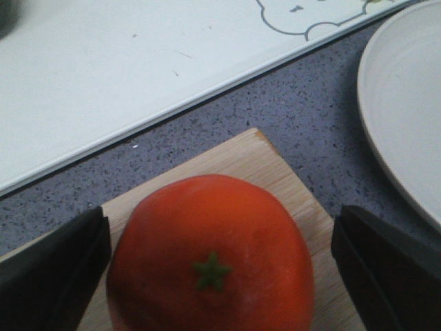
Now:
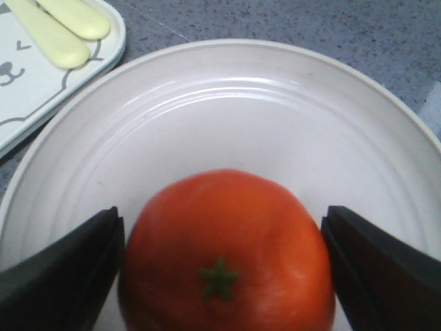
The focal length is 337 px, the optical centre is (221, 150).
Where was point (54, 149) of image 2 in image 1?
[386, 38]
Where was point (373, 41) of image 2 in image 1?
out of view
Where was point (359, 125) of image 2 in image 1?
out of view
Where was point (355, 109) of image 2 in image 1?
out of view
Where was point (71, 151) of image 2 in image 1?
[390, 45]
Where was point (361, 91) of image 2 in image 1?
out of view
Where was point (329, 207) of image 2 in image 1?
on the gripper
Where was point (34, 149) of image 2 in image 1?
[380, 31]
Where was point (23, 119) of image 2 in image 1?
[337, 23]
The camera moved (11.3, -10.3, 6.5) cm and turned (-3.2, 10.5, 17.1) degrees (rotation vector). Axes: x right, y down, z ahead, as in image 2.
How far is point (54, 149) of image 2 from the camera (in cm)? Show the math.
Match in image 1: (386, 38)
Lens distortion: small
Corrected for the turn = (386, 38) rotated by (3.2, -10.5, -17.1) degrees = (278, -9)
Disparity in x = 278 - 54 = 224 px
Pixels from centre = 278 - 221 = 57 px
Depth = (focal length * move right - pixels from centre * move ahead) / disparity = (337 * 11.3 - 57 * 6.5) / 224 = (3808.1 - 370.5) / 224 = 3437.6 / 224 = 15.3 cm
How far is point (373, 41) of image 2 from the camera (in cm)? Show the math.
Match in image 1: out of view, so can't triangulate
Depth by eye: about 22.1 cm
